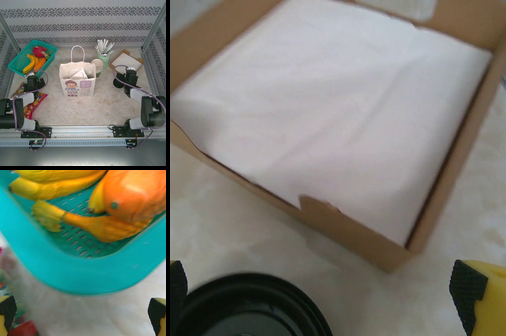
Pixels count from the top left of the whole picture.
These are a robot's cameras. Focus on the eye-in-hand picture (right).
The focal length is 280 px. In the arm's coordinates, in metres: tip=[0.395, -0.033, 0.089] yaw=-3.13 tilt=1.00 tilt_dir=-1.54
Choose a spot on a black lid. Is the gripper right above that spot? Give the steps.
Black lid: pixel (251, 308)
Where the gripper would land: (322, 300)
Gap right in the image ≈ -0.035 m
Gap up in the image ≈ -0.007 m
Image right, in the arm's axes = (cos(yaw), sin(yaw)) = (cos(-3.13), sin(-3.13)) = (-1.000, -0.012)
Image up, in the arm's axes = (-sin(yaw), cos(yaw)) = (0.012, -1.000)
Move = gap right × image right + gap up × image up = -0.035 × (-1.000, -0.012) + (-0.007) × (0.012, -1.000) = (0.035, 0.007) m
Target = tip + move = (0.395, -0.033) + (0.035, 0.007) = (0.430, -0.026) m
Distance to move = √(0.035² + 0.007²) = 0.036 m
Lined up (within 0.02 m)? 0.036 ≥ 0.02, so no
